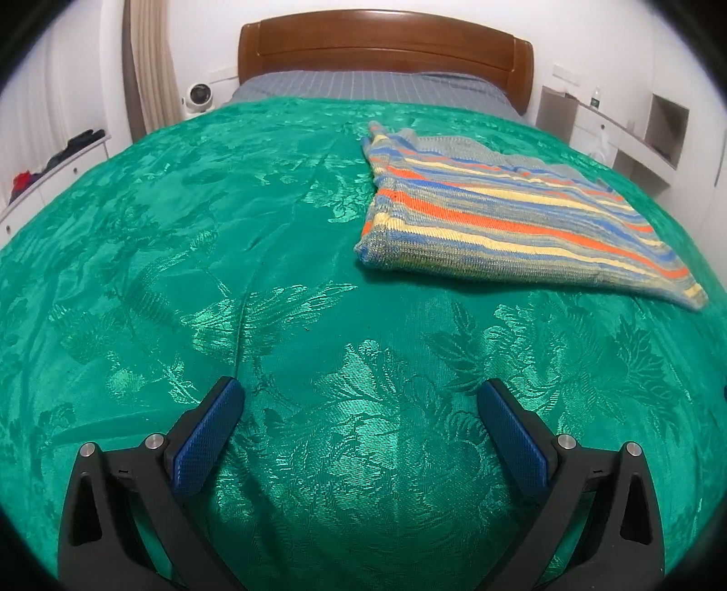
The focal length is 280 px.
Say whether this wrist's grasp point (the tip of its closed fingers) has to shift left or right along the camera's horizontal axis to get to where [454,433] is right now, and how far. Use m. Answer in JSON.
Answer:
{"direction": "right", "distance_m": 0.031}

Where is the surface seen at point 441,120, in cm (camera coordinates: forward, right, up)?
(48.1, 16.9, 38.0)

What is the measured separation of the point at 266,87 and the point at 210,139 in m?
1.095

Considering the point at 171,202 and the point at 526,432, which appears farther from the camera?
the point at 171,202

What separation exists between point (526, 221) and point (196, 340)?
0.558 ft

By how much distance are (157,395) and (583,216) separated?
9.68 inches

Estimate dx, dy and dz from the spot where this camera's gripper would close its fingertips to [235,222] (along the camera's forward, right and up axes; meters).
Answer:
(0.022, -0.076, 0.083)

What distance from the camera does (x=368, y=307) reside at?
0.111m

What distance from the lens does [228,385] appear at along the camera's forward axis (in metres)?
0.080

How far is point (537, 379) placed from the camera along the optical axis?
0.092m

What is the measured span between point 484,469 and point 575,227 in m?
0.145

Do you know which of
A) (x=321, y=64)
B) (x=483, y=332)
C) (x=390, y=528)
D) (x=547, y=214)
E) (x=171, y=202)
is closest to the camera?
(x=390, y=528)

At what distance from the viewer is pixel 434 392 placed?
91mm

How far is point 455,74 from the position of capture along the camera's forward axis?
109.0cm

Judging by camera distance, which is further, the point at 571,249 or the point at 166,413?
the point at 571,249

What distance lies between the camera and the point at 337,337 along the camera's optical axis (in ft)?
0.336

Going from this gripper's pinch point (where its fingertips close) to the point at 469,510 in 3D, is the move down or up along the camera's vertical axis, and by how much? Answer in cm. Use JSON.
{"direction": "down", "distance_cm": 2.8}

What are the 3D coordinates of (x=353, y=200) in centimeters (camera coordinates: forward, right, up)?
(17.6, -0.5, 6.7)

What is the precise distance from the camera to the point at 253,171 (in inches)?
8.50

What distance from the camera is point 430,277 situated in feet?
0.404

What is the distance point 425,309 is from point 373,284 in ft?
0.081

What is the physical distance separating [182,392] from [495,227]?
15.6 centimetres

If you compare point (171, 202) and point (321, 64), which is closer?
point (171, 202)

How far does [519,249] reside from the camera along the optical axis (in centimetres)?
11.9

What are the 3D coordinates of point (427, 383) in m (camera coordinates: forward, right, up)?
(0.093, 0.023, -0.028)

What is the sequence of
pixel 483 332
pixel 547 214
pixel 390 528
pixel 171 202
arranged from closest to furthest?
pixel 390 528
pixel 483 332
pixel 547 214
pixel 171 202

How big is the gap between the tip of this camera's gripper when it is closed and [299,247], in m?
0.069
